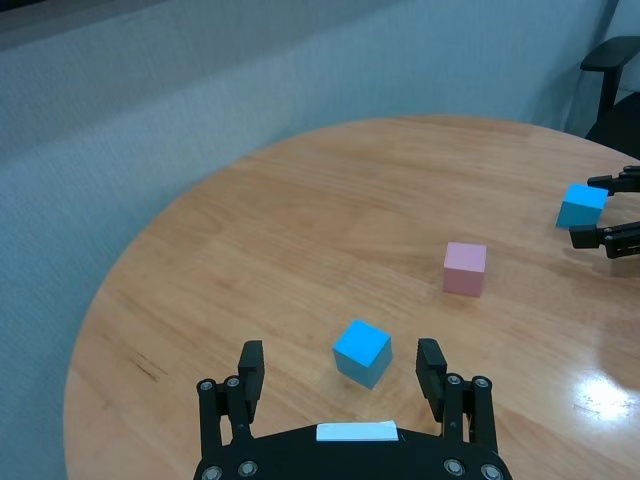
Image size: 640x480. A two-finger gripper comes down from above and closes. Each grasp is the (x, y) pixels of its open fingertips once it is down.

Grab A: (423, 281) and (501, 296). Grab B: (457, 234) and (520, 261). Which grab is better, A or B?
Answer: A

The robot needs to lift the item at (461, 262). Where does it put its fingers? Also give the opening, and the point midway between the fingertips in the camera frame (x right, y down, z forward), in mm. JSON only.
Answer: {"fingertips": [[431, 271], [497, 280]], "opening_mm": 52, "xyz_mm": [124, 27, 328]}

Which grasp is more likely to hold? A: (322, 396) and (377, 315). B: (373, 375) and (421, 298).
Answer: A

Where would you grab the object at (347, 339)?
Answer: [[352, 316], [375, 415]]

